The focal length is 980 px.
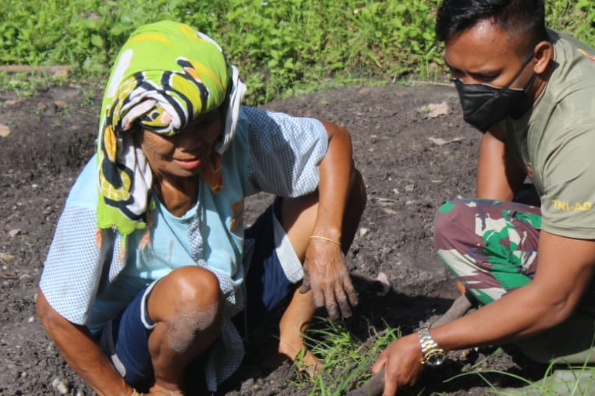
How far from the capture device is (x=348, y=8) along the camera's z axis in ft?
19.2

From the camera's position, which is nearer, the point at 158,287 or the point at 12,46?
the point at 158,287

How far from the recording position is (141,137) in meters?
2.57

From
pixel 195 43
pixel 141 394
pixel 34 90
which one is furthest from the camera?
pixel 34 90

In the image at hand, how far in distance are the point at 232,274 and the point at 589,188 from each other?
1.13m

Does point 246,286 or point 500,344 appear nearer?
point 500,344

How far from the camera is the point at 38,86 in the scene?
5.55 m

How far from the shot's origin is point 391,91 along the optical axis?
5504mm

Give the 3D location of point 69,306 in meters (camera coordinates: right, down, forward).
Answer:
(-0.61, 0.29, 2.66)

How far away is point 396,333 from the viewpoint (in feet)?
11.2

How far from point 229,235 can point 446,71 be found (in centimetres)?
304

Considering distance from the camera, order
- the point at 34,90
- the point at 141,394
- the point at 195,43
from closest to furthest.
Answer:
the point at 195,43
the point at 141,394
the point at 34,90

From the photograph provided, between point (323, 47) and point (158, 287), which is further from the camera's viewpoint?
point (323, 47)

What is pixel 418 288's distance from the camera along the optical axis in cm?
377

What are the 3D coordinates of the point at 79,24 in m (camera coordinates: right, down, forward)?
(-1.28, -1.03, 5.86)

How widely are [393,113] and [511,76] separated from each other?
266 centimetres

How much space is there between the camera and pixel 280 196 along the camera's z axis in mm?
3198

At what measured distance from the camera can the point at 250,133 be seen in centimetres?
294

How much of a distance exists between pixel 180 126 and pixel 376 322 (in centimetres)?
144

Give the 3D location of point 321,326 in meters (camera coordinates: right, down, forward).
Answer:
(0.08, 0.46, 3.49)

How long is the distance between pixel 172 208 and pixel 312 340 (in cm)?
83

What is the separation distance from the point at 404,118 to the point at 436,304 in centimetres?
164

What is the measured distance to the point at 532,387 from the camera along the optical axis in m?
2.96
